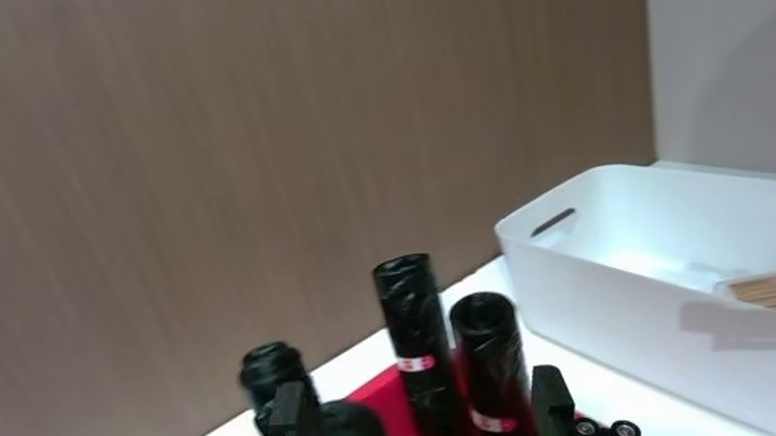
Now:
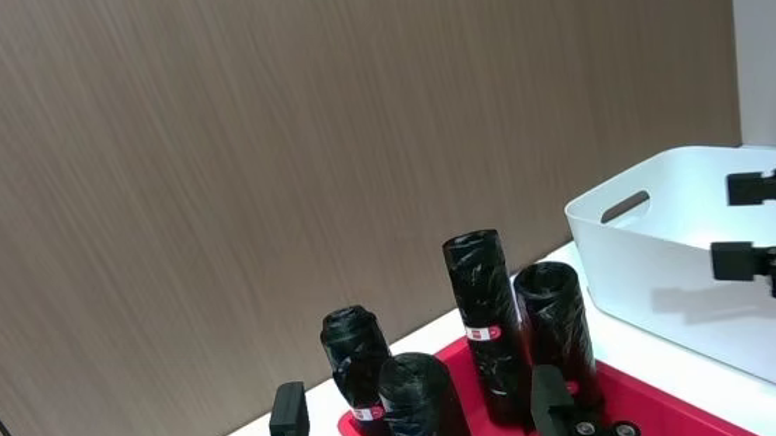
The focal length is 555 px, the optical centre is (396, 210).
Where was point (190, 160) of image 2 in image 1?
[89, 176]
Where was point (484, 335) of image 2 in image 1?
[417, 366]
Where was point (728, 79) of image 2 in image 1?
[646, 97]
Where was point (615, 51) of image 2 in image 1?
[542, 67]
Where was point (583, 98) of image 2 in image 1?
[511, 113]
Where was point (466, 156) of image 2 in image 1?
[395, 171]
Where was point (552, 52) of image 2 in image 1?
[482, 66]
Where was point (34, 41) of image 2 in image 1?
out of view
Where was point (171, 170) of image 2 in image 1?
[67, 187]
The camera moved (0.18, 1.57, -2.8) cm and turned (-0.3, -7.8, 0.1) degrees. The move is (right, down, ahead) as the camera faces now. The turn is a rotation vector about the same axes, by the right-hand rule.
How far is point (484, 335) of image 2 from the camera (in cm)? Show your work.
In image 1: (417, 366)
Lens distortion: small
Without the rotation = (417, 366) rotated by (0.3, 7.8, -0.1) degrees = (494, 365)
Shift in y = 365 - 335 = 30 px
Pixels from centre = 365 - 210 = 155 px
Depth = (focal length * move down - pixels from centre * move ahead) / shift = (555 * 1.57 - 155 * (-2.8)) / 30 = (871.35 - (-434)) / 30 = 1305.35 / 30 = 43.5 cm
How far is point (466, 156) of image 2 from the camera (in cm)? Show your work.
In image 1: (395, 171)
Lens distortion: small
Without the rotation = (395, 171) rotated by (0.3, 7.8, -0.1) degrees = (471, 168)
Shift in y = 168 - 156 = 12 px
Pixels from centre = 168 - 210 = -42 px
Depth = (focal length * move down - pixels from centre * move ahead) / shift = (555 * 1.57 - (-42) * (-2.8)) / 12 = (871.35 - 117.6) / 12 = 753.75 / 12 = 62.8 cm
